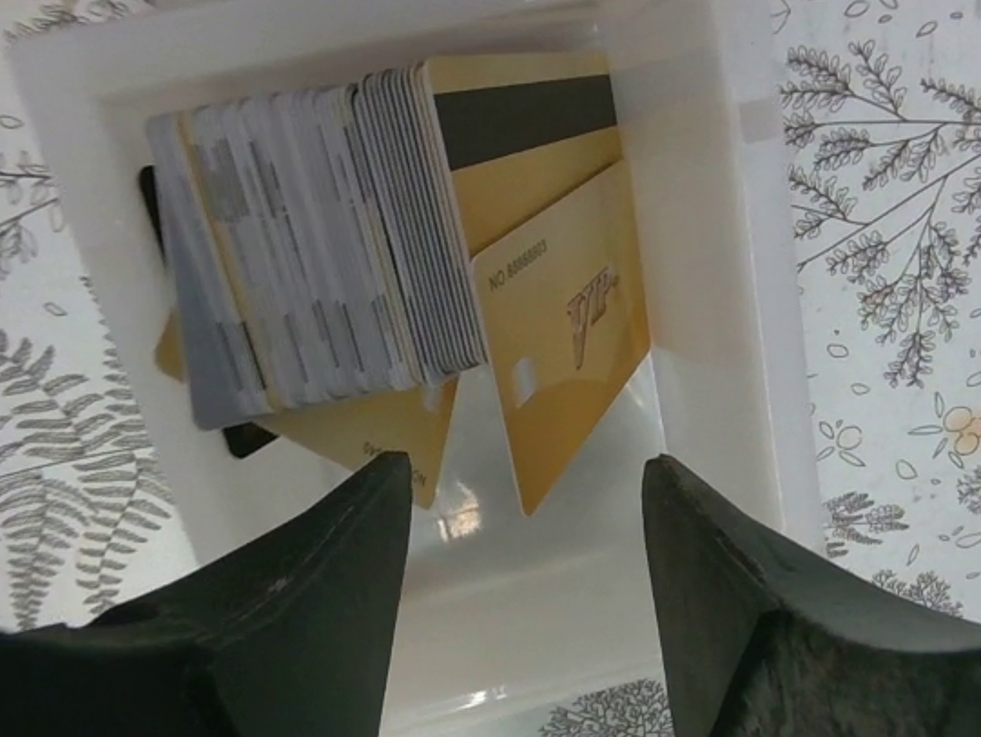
### I need the distance from the fingertips to the white tray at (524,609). (Unit: inches) Digits only.
4.1

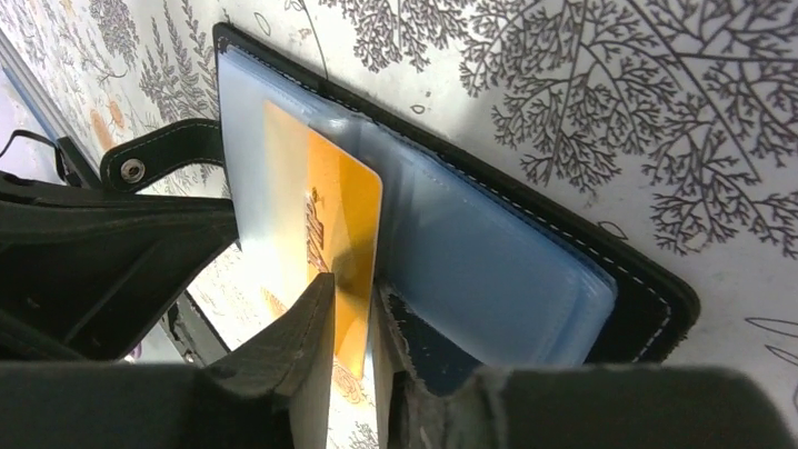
### I need the distance from the fingertips to the strap at (186,142). (Unit: inches) Digits only.
3.7

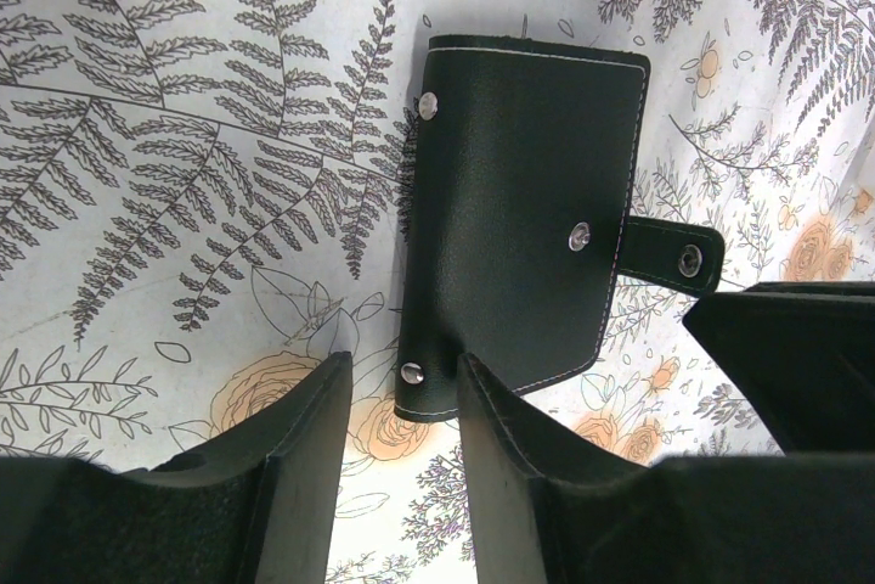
### I need the distance from the fingertips to the black card holder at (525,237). (Unit: inches) Digits only.
2.0

